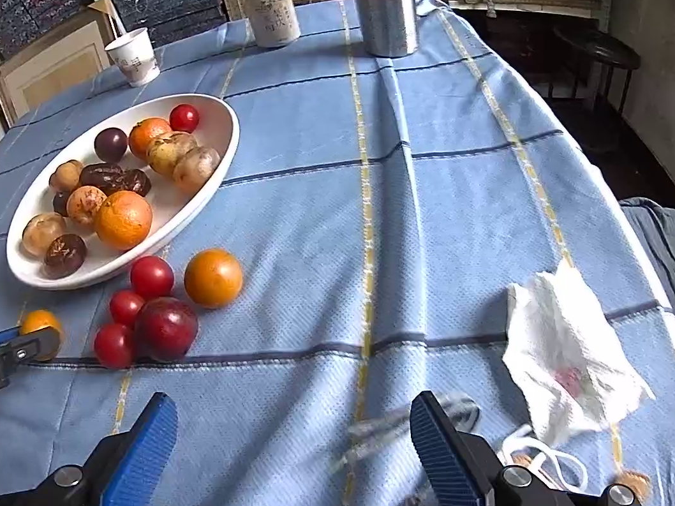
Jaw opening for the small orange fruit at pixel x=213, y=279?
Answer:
37 millimeters or so.
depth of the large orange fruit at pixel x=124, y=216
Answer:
I'd say 267 millimeters.
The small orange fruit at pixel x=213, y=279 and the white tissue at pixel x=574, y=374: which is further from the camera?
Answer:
The small orange fruit is more distant.
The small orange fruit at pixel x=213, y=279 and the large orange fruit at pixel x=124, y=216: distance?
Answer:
Just about 96 millimeters.
